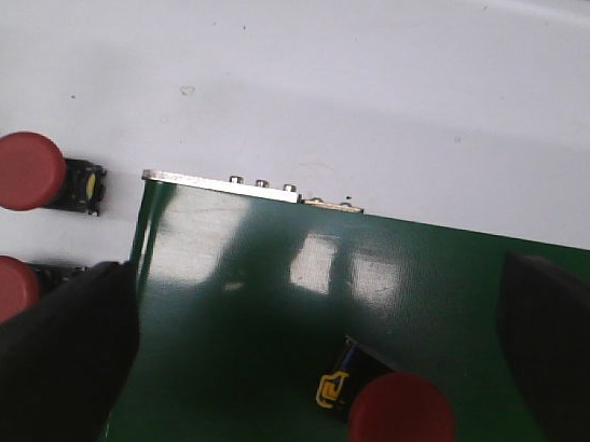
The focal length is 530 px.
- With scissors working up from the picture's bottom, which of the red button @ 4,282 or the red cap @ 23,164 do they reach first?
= the red button
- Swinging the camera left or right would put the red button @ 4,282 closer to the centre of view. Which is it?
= left
